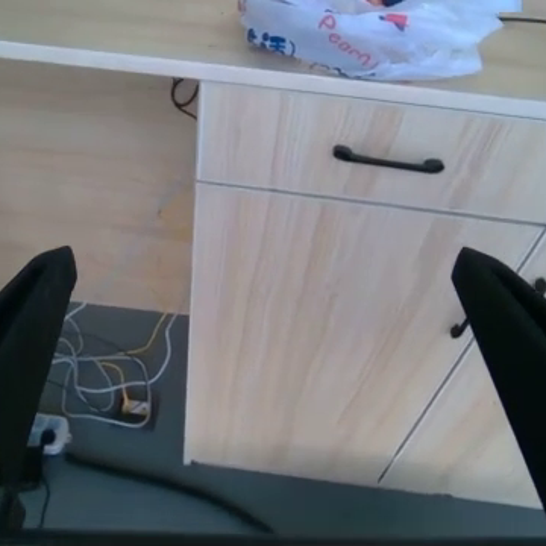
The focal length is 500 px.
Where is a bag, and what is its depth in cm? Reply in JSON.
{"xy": [411, 40], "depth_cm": 46.8}
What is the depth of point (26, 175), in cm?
116.9
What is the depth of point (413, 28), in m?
0.461
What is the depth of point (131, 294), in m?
1.418
